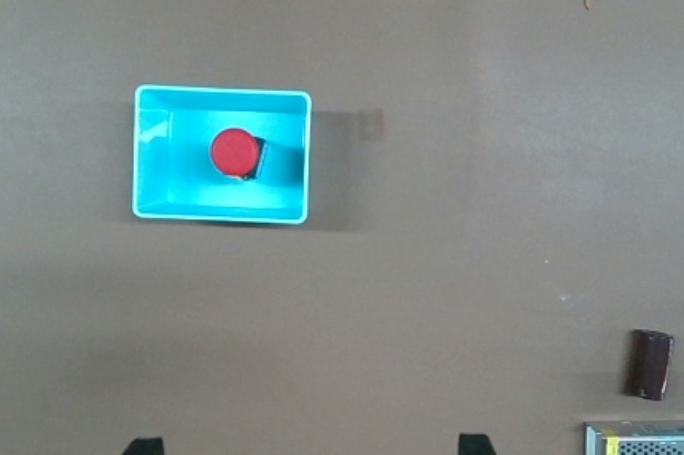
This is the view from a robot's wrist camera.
Determine whether the red button at (236, 147) is narrower than 2 cm.
no
